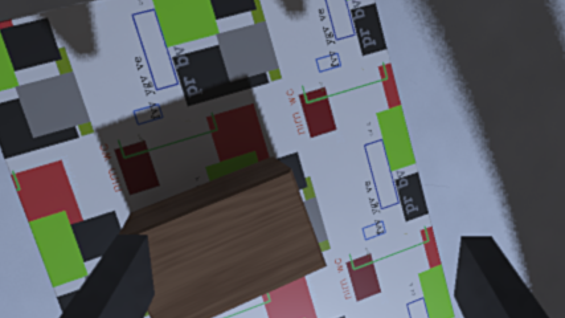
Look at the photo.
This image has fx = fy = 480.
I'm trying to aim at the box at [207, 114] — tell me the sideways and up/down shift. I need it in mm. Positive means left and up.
[38, 13]
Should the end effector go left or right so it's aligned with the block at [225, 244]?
left
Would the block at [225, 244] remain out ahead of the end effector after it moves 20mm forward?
Yes.
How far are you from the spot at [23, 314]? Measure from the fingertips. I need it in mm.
191
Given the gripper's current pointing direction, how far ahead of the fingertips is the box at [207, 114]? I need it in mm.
82
